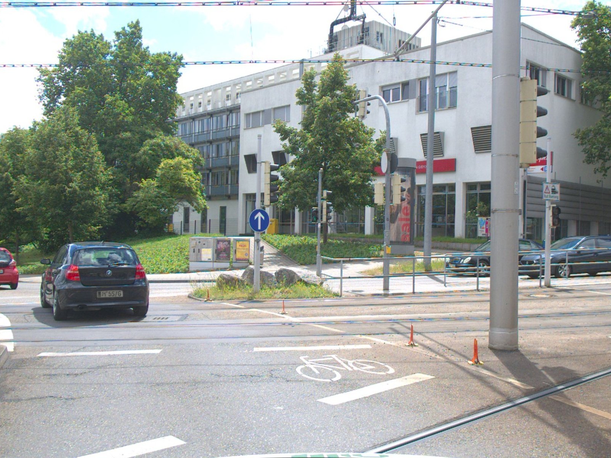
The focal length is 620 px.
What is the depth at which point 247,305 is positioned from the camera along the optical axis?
15.1 meters

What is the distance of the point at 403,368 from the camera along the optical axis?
23.4 feet

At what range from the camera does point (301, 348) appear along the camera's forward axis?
8665 mm

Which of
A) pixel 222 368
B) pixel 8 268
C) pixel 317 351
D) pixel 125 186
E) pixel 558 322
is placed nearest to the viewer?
pixel 222 368

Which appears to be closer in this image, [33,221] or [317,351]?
[317,351]

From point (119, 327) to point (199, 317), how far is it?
5.67 ft

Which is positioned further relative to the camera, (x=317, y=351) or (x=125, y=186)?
(x=125, y=186)

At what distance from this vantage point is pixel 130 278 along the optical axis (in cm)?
1112

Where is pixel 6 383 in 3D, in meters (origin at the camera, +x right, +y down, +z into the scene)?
(-3.37, 1.65, 6.97)

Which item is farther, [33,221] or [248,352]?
[33,221]

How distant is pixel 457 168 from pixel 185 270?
1884cm

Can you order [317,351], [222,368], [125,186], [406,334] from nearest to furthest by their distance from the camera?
[222,368]
[317,351]
[406,334]
[125,186]

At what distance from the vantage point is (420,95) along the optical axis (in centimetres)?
4119

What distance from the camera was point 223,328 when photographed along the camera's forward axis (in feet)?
35.9

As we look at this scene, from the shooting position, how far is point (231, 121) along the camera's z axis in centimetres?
6828

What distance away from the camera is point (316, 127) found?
1329 inches

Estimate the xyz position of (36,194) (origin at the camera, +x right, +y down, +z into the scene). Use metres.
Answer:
(-15.06, -1.82, 34.62)

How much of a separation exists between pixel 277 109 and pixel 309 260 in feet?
80.0

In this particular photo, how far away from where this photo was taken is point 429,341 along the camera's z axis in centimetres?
908

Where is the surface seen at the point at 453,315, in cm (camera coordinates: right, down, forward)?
(287, 159, 1192)

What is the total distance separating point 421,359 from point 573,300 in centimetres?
753

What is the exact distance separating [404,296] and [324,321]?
5335mm

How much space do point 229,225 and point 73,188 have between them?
113ft
